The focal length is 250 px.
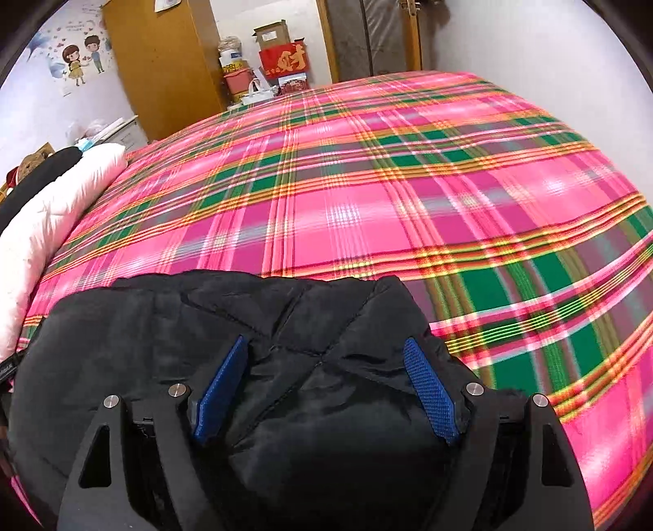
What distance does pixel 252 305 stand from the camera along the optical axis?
0.15m

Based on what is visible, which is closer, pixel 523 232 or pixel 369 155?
pixel 523 232

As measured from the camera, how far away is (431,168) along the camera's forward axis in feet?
0.88

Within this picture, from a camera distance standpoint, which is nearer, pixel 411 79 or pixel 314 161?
pixel 314 161

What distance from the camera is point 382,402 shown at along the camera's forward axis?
0.345 ft

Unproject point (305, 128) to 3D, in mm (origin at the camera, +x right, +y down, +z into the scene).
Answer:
(-36, -284, 428)

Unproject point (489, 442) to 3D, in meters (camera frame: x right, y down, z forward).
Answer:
(0.044, 0.045, 0.044)

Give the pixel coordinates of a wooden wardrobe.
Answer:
(163,70)

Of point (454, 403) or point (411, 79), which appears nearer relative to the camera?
point (454, 403)

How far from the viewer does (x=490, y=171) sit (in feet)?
0.79

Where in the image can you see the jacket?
[143, 327]

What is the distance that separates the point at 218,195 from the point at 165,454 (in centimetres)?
34.5

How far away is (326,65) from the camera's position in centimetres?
173.9

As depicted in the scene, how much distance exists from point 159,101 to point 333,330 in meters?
2.36

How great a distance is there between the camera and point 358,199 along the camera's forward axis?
25.3 centimetres

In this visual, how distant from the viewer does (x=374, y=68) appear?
6.376ft

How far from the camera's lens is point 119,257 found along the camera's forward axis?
11.53 inches

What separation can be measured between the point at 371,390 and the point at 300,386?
35mm

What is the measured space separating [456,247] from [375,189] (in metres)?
0.11
